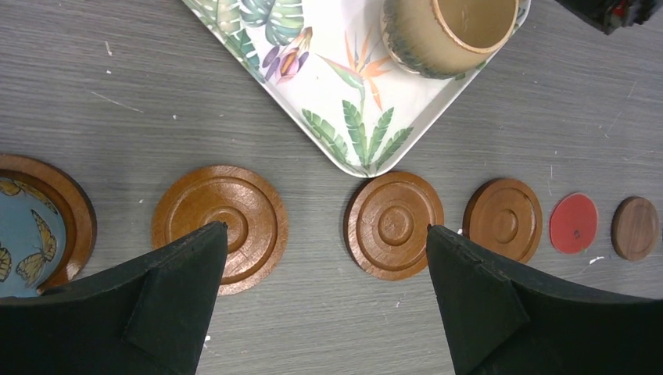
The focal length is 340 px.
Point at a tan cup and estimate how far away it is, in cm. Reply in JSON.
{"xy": [442, 34], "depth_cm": 24.8}
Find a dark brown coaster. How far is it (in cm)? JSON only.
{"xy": [222, 193], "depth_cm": 27.9}
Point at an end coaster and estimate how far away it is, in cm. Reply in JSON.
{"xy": [503, 219], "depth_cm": 38.6}
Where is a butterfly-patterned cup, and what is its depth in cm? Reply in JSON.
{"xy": [33, 232], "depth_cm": 19.7}
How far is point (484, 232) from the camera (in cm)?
37.5
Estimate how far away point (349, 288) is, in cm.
33.3
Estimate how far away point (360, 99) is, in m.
0.321
